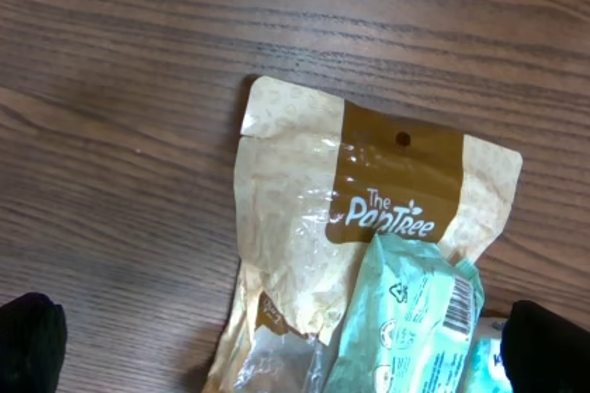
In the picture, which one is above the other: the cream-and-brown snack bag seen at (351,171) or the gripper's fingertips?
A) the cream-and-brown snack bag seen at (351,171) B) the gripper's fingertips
A)
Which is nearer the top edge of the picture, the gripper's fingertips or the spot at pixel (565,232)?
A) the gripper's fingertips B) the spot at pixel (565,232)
B)
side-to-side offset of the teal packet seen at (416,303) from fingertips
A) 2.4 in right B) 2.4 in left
A)
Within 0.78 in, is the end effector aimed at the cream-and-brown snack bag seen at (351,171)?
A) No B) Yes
A)
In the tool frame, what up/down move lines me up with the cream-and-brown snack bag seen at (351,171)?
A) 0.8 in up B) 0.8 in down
B)
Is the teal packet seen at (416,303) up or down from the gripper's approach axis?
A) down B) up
A)
